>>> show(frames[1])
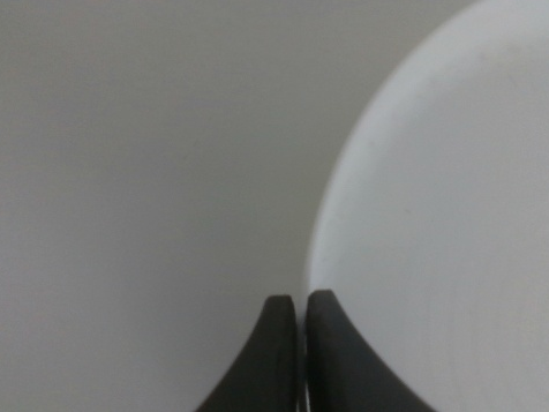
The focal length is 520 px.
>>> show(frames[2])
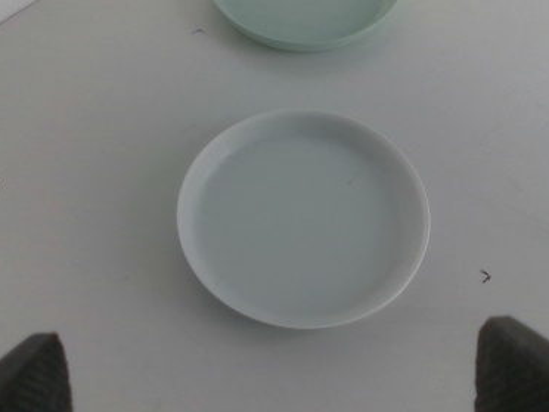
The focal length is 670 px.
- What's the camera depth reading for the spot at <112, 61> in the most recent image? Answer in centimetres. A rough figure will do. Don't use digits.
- Sixty-four centimetres.
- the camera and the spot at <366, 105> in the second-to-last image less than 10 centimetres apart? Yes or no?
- No.
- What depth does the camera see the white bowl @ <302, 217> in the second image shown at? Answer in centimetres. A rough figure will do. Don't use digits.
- Fifty-three centimetres.
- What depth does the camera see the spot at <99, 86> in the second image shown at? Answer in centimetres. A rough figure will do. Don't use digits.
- Sixty-two centimetres.
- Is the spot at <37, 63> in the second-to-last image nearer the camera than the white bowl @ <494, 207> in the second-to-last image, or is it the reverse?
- The white bowl @ <494, 207> in the second-to-last image.
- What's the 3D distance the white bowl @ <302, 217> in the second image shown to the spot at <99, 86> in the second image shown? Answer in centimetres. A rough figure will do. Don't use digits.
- Twenty-four centimetres.
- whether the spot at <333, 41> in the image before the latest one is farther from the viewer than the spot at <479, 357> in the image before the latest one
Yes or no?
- Yes.
